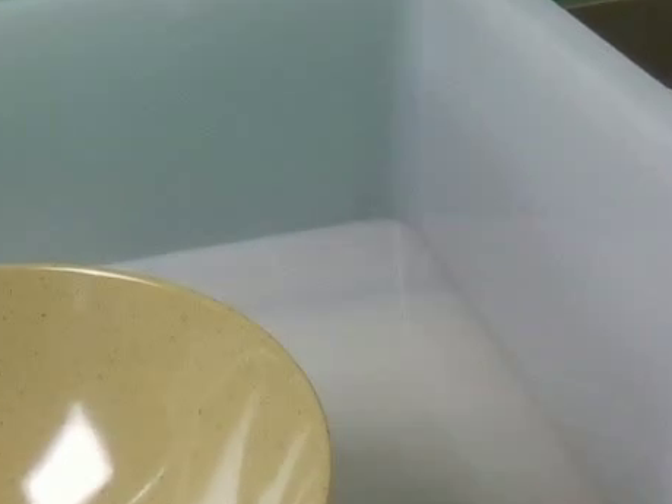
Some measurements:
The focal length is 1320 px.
**Question:** please estimate depth for the spot at (663, 176)
I need it in cm.
**Answer:** 44.2cm

**Question:** Depth reading at the spot at (291, 3)? I need it in cm.
**Answer:** 64.6cm

**Question:** What is the depth value of the spot at (633, 107)? I need it in cm.
**Answer:** 47.1cm

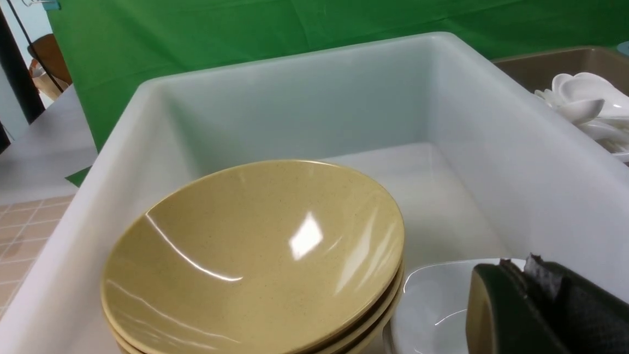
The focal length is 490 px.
**Question:** please estimate depth for the spot at (207, 314)
I need it in cm.
**Answer:** 39.8cm

**Question:** Depth reading at the spot at (484, 314)? I need it in cm.
**Answer:** 10.5cm

**Question:** What is the depth value of the spot at (77, 291)? I need it in cm.
**Answer:** 34.3cm

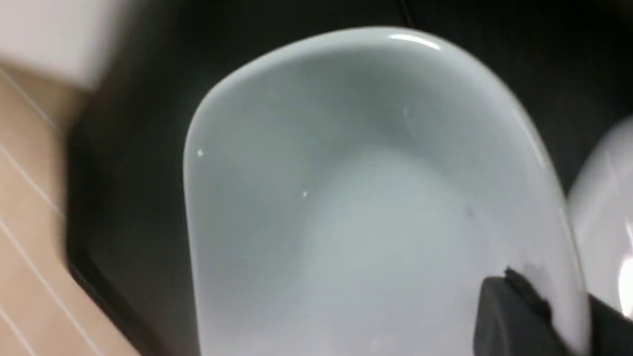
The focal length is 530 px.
**Question:** please estimate depth for the spot at (182, 301)
I need it in cm.
**Answer:** 35.5cm

**Question:** Depth reading at the spot at (159, 350)? I need it in cm.
**Answer:** 34.9cm

**Question:** What is the depth value of the spot at (85, 291)? I need it in cm.
**Answer:** 37.7cm

